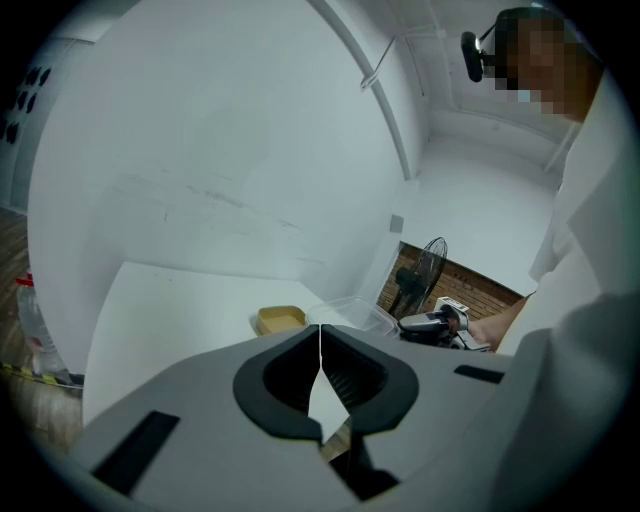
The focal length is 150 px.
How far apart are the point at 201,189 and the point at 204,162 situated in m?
0.086

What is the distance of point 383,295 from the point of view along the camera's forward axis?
186.4 cm

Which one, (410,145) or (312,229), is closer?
(312,229)

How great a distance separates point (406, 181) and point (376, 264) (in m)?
1.057

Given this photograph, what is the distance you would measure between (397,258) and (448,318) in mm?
1756

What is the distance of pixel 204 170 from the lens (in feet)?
1.203

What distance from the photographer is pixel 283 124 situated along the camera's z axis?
0.465 meters

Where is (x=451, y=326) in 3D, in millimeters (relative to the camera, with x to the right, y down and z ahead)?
(248, 136, 216)

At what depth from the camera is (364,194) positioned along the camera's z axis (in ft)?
3.400

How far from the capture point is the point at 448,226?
4.482 ft

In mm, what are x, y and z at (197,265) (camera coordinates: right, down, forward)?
(-446, 40, 460)

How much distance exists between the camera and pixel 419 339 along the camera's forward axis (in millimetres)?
241

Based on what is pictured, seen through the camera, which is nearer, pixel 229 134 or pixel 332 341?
pixel 332 341

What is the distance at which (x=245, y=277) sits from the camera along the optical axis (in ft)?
2.020

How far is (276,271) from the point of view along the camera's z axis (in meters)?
0.741

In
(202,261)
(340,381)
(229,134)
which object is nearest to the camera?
(340,381)

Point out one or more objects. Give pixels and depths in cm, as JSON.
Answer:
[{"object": "tan shallow container", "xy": [279, 319], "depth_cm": 44.6}, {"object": "fan", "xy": [419, 285], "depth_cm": 99.4}]

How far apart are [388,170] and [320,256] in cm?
98.5
